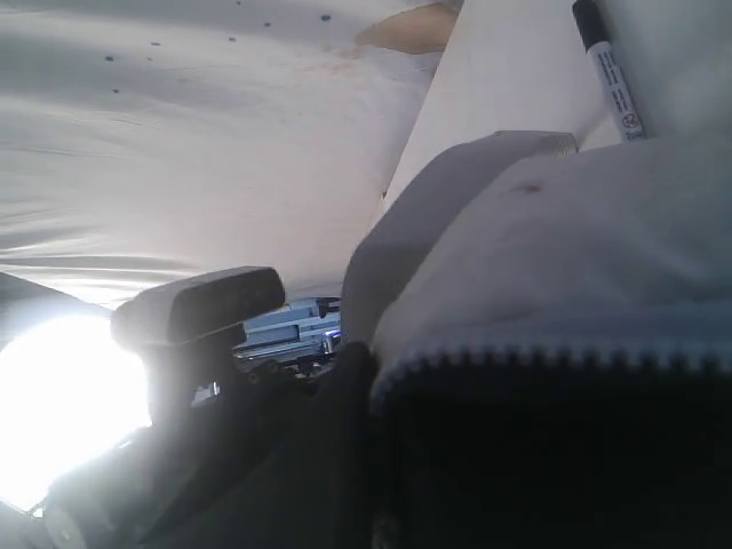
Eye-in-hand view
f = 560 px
Estimate depth: pixel (480, 98). Measure in cm.
The image puts pixel (480, 98) at a depth of 58.4 centimetres.
Range to the slim white marker at pixel (612, 80)? Measure in cm.
The estimated depth of the slim white marker at pixel (612, 80) from the camera is 33.7 centimetres.
depth check: pixel (556, 509) vs pixel (469, 114), which is farther
From the camera's viewpoint, the farther of pixel (556, 509) and pixel (469, 114) is pixel (469, 114).
What is the true 3D distance from pixel (341, 452) to the slim white marker at pixel (612, 80)? Measure in cm.
The direct distance between pixel (341, 452) and the slim white marker at pixel (612, 80) works out to 32.6 centimetres.
am i right that pixel (399, 438) is further from camera than pixel (661, 90)
no
From the camera's point of view, which is nearer: pixel (341, 452) or pixel (629, 54)?
Weighing pixel (341, 452) against pixel (629, 54) for camera distance, the nearer is pixel (341, 452).
If you stretched a string from pixel (480, 98) straight to pixel (556, 509), how long would it be? Measure in cm.
In the real scene, pixel (480, 98) and pixel (556, 509) are separated by 56.3 centimetres, point to point.
